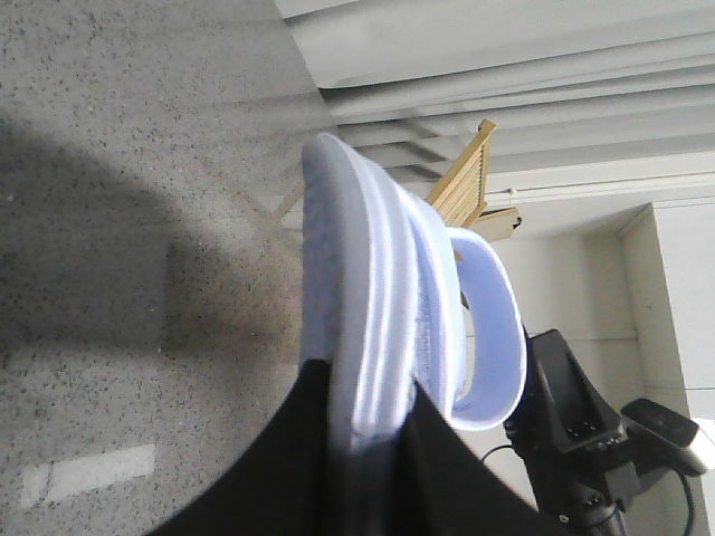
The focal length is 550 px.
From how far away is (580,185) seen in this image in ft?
4.50

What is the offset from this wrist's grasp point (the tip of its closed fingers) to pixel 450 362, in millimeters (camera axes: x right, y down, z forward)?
(24, -3, 25)

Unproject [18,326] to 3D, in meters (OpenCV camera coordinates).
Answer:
(-0.153, 0.036, 0.250)

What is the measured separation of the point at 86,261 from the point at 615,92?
92.9 centimetres

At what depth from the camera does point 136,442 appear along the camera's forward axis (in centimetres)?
33.4

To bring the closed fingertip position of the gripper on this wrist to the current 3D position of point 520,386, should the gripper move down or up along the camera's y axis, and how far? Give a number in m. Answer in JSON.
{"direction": "down", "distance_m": 0.025}

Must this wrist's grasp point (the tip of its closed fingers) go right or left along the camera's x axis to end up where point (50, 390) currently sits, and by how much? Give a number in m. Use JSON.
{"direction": "left", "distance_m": 0.147}

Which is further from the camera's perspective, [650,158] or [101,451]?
[650,158]

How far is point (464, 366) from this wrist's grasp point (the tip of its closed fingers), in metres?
0.05

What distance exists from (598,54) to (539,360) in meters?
0.66

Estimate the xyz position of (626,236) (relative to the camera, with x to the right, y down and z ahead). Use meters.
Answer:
(0.845, -0.031, 1.749)

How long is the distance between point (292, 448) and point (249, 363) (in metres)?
0.46

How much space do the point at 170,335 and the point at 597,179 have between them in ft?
3.94

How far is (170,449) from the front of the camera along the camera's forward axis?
37.0 cm

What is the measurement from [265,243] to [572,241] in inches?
61.20

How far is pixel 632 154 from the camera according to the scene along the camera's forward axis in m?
1.20

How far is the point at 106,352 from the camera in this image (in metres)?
0.31

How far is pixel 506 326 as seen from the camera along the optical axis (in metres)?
0.23

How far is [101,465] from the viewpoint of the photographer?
0.30 metres

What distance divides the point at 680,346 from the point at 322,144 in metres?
1.57

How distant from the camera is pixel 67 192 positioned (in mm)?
290

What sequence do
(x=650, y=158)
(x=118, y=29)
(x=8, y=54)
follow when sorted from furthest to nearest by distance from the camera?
(x=650, y=158)
(x=118, y=29)
(x=8, y=54)

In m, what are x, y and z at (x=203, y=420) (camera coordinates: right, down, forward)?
(-0.117, 0.132, 0.418)

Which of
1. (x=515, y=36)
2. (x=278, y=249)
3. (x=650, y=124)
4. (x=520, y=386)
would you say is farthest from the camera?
(x=650, y=124)

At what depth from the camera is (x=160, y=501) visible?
353mm

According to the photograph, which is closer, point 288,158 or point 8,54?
point 8,54

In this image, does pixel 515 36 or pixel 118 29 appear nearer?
pixel 118 29
